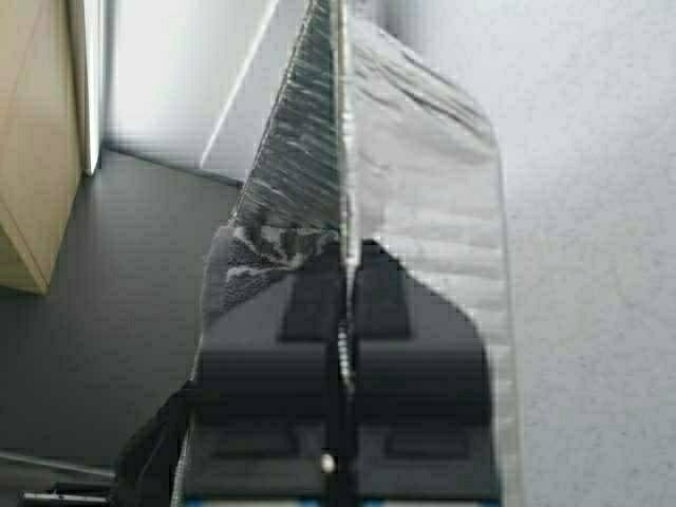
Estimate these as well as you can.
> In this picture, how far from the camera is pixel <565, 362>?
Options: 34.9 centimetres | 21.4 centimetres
21.4 centimetres
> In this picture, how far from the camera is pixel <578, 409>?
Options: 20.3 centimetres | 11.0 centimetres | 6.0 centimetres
20.3 centimetres
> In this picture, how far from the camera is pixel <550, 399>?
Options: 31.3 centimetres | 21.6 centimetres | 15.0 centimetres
21.6 centimetres
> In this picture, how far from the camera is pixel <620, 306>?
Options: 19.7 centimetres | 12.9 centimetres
19.7 centimetres
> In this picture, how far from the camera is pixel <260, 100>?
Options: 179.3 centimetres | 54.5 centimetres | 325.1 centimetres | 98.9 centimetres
98.9 centimetres
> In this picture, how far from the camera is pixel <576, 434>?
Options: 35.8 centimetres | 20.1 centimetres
20.1 centimetres
